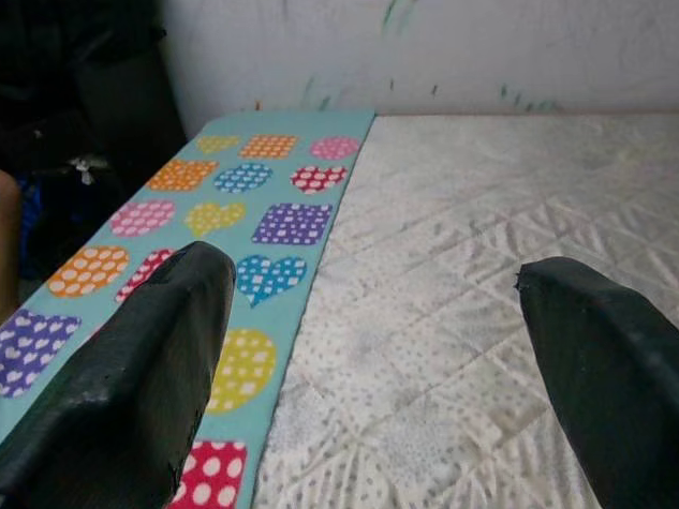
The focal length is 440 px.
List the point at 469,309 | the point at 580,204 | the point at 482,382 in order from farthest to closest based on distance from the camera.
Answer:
1. the point at 580,204
2. the point at 469,309
3. the point at 482,382

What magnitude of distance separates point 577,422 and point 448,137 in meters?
1.065

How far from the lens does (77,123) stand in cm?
103.3

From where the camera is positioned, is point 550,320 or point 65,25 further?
point 65,25

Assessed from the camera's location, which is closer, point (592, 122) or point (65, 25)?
point (65, 25)

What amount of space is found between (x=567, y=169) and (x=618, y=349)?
95.5cm

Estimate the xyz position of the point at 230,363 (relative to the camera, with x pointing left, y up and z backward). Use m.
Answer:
(0.142, -0.142, -0.565)

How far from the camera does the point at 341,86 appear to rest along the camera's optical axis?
122.3 centimetres

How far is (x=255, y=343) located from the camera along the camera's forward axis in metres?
0.591

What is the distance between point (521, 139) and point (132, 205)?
891mm

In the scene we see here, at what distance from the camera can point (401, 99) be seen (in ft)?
3.986

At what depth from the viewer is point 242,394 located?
526mm

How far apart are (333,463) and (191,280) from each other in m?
0.434

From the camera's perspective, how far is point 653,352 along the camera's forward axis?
2.52 inches

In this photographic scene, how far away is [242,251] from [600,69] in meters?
0.991

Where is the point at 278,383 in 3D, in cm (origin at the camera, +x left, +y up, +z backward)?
(7.5, -15.8, -53.6)

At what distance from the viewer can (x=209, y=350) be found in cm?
8.7

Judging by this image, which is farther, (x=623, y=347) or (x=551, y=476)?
(x=551, y=476)

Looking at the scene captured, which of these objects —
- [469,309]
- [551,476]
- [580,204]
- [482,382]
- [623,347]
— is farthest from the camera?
[580,204]

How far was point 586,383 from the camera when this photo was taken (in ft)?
0.256

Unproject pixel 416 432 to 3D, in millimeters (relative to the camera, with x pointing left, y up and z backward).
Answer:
(-83, -193, -472)

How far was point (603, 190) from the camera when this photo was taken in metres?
0.826

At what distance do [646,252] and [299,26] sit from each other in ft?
3.160
